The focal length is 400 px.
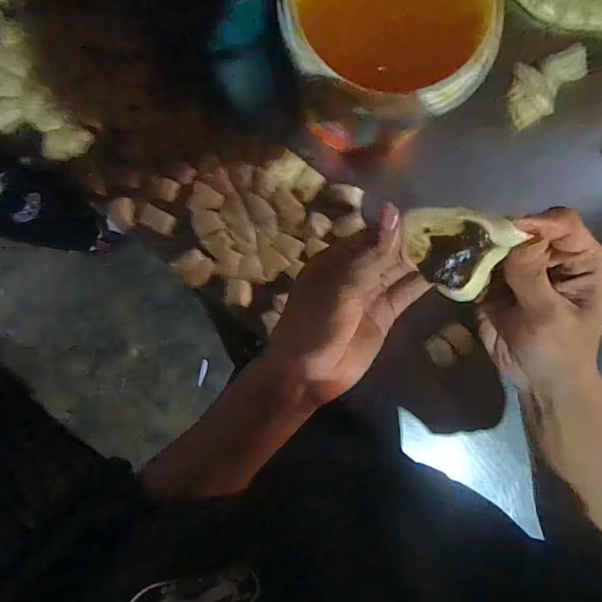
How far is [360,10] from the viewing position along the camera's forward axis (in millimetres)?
440

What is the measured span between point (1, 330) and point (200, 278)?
91.9 cm

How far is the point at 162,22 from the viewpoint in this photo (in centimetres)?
54.5

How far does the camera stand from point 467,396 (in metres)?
0.713

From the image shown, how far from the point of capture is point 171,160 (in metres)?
0.547

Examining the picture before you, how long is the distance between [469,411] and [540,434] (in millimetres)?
433

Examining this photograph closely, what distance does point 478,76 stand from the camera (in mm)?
422

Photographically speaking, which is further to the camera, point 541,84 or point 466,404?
point 466,404

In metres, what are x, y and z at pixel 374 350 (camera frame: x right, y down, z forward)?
(0.052, 0.035, 0.281)

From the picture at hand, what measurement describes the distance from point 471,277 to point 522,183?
48.8cm

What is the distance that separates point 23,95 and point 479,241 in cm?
62.6

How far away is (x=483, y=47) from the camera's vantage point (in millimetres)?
416

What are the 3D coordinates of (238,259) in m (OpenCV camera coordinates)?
(-0.084, -0.057, 0.541)

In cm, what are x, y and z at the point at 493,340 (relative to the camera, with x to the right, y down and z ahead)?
(14.0, 2.9, 29.1)

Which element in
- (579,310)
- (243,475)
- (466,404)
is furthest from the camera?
(466,404)

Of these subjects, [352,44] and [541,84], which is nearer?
[352,44]

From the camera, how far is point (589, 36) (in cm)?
56.1

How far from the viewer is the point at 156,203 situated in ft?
1.793

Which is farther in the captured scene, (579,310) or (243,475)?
(243,475)

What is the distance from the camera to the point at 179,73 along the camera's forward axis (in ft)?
1.804

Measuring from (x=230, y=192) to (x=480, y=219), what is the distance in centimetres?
38.7

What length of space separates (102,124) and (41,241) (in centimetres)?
76.9

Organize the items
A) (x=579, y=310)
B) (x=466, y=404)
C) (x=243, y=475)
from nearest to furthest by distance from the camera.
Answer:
(x=579, y=310) → (x=243, y=475) → (x=466, y=404)
